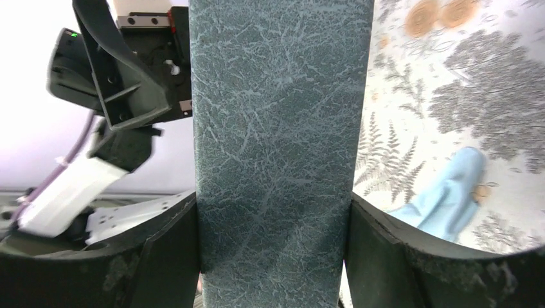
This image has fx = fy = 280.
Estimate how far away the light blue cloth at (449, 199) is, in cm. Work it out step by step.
Physical span ≈ 4.4 cm
Edges: (433, 181), (469, 221)
Apparent span = √((469 − 433)² + (221 − 181)²) = 54 px
Distance from the camera = focal length × physical span / apparent span = 280 × 4.4 / 54 = 22.8 cm
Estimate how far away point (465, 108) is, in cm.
24.3
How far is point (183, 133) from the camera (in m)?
0.747
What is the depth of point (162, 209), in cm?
48.0
